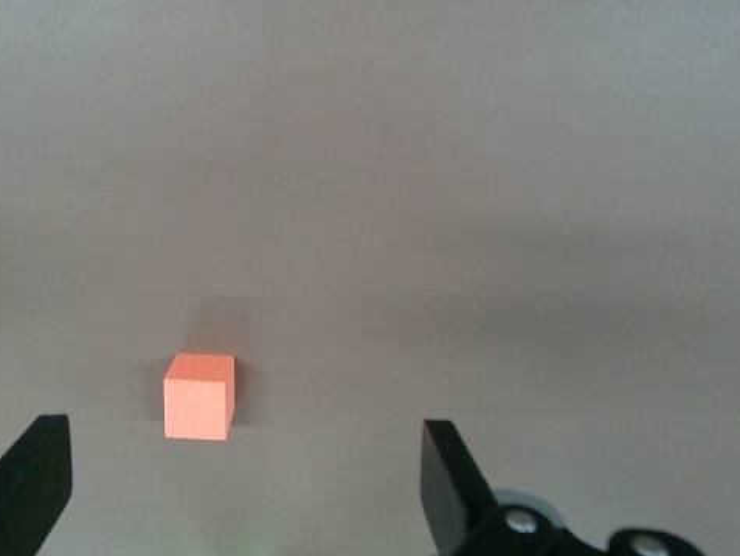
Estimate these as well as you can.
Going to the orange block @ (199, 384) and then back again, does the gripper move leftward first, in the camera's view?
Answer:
yes
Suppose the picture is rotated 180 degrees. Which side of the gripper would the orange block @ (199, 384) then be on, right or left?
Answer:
right
